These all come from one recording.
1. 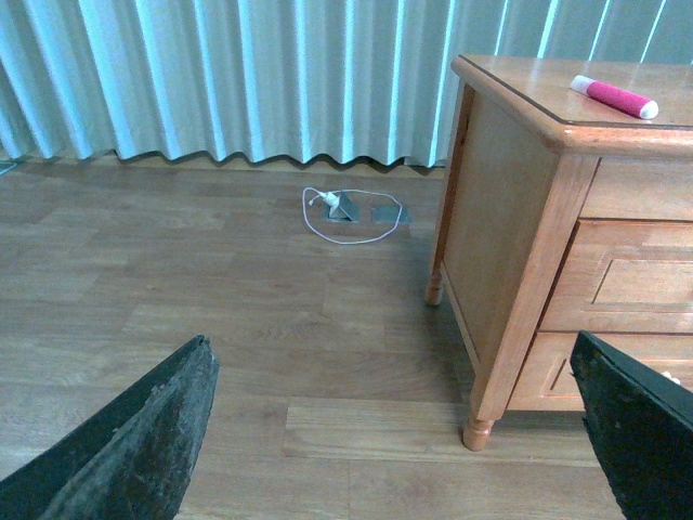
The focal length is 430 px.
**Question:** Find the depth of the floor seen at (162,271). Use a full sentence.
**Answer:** The floor seen at (162,271) lies at roughly 1.06 m from the camera.

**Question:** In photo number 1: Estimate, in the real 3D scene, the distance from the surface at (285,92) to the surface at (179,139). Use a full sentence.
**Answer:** The 3D distance between the surface at (285,92) and the surface at (179,139) comes to 0.44 m.

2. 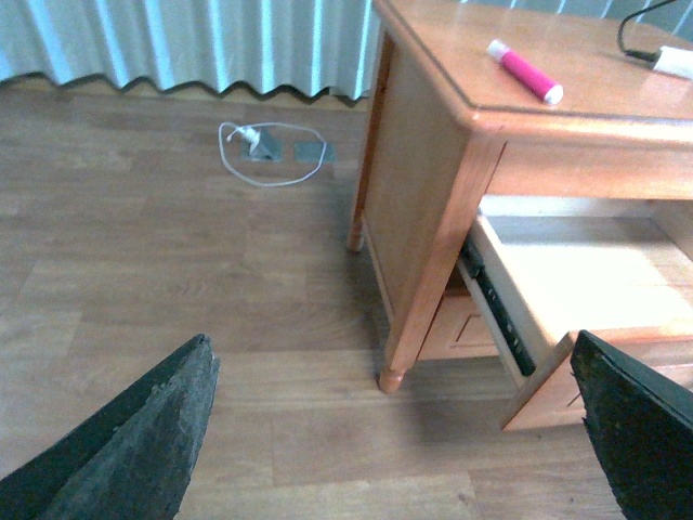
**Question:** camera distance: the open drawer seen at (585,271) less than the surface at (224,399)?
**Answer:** Yes

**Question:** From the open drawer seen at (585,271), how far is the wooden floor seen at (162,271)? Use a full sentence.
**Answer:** The direct distance between the open drawer seen at (585,271) and the wooden floor seen at (162,271) works out to 0.76 m.

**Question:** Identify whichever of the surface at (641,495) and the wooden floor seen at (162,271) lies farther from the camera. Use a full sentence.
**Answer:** Of the surface at (641,495) and the wooden floor seen at (162,271), the one farther from the camera is the wooden floor seen at (162,271).

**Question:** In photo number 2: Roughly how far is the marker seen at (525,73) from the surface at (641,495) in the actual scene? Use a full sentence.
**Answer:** The actual distance between the marker seen at (525,73) and the surface at (641,495) is close to 0.42 m.

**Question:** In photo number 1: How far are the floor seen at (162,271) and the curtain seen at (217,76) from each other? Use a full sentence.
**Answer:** The floor seen at (162,271) and the curtain seen at (217,76) are 0.78 m apart.

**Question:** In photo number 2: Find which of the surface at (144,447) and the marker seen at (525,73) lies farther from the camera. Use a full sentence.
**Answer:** Out of the surface at (144,447) and the marker seen at (525,73), the one further from the camera is the marker seen at (525,73).

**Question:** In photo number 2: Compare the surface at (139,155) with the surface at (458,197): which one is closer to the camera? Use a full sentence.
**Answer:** Of the two, the surface at (139,155) and the surface at (458,197), the one nearest the camera is the surface at (458,197).

